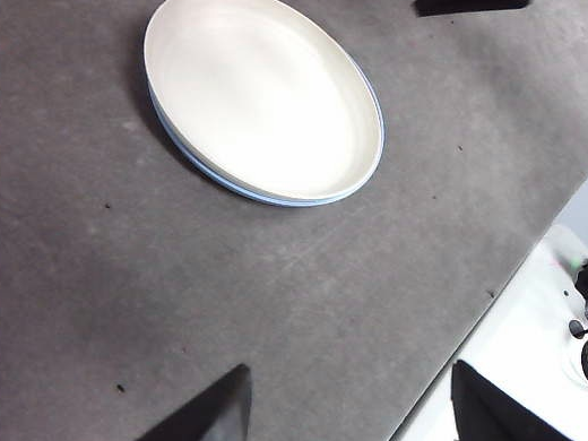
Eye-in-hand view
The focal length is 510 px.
I'm curious how wide the round matte cream white plate is. (in millimetres) Reply in plain English. -> roughly 204 millimeters
Work out how far the round matte cream white plate is from the camera's viewpoint. (in millimetres) Reply in plain English. -> Roughly 443 millimeters from the viewpoint.
